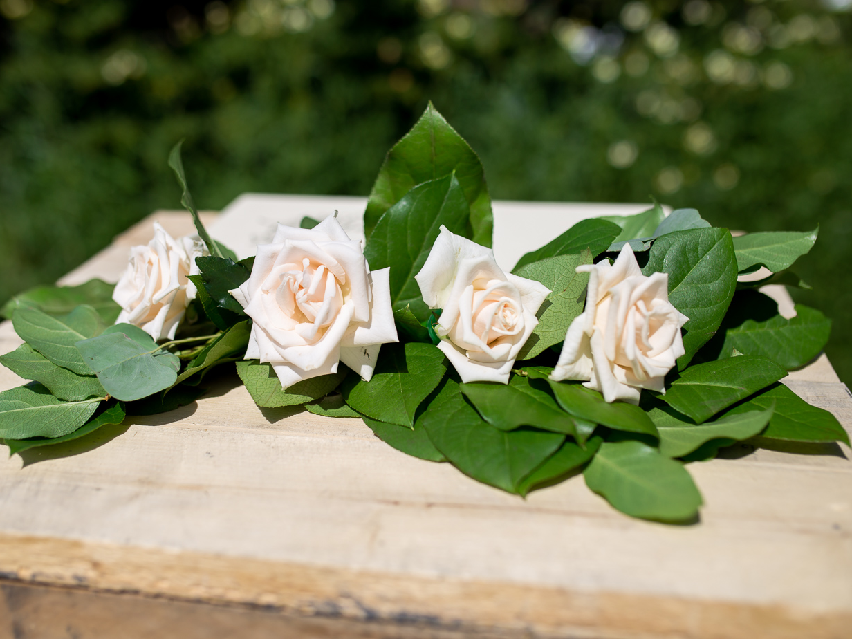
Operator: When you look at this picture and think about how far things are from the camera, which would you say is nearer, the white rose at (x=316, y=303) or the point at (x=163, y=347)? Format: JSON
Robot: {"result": "white rose at (x=316, y=303)"}
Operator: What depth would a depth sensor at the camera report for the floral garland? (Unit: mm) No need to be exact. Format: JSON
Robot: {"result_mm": 399}
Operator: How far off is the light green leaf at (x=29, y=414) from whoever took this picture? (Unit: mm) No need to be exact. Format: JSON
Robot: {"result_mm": 416}
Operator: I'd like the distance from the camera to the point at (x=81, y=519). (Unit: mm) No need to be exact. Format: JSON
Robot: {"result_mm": 370}
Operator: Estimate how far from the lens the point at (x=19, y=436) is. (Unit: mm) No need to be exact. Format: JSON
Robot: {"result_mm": 401}
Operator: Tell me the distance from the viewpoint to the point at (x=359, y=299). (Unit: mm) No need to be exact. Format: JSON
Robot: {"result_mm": 380}
